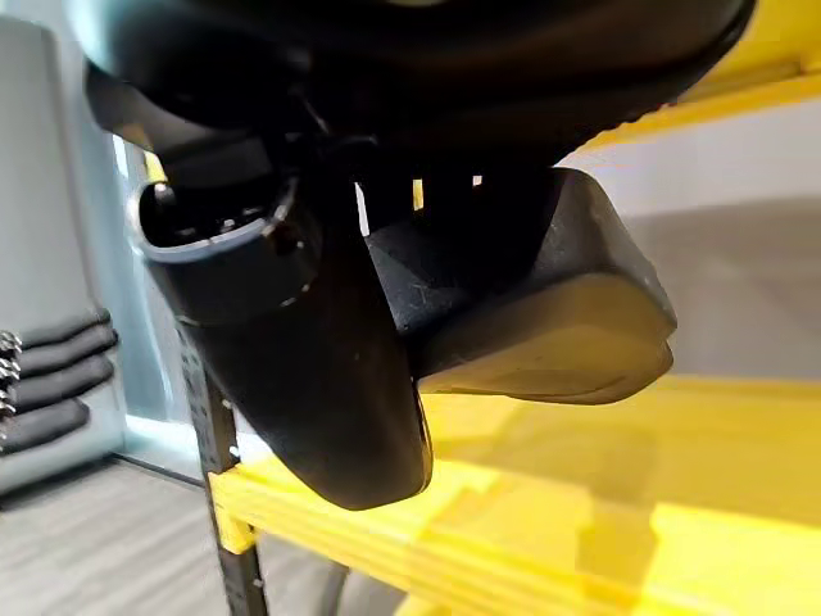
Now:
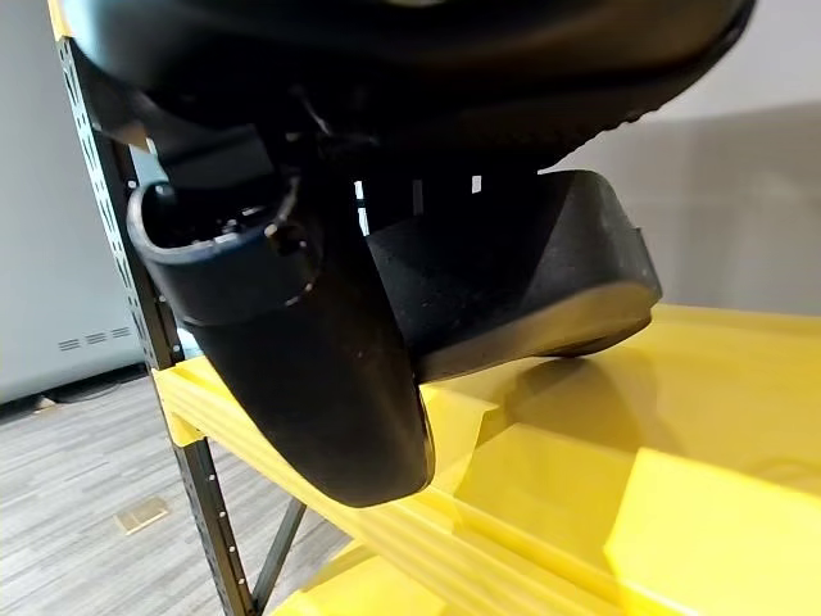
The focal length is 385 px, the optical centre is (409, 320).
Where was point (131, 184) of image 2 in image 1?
hidden
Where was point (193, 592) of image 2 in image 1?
out of view
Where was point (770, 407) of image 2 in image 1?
out of view
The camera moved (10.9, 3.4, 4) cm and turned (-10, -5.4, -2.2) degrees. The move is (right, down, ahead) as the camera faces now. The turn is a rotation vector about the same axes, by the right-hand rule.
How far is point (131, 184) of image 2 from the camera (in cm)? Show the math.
Match in image 1: hidden, so can't triangulate
Estimated depth ≈ 46.5 cm
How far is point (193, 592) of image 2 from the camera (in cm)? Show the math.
Match in image 1: out of view, so can't triangulate
Estimated depth ≈ 94.5 cm
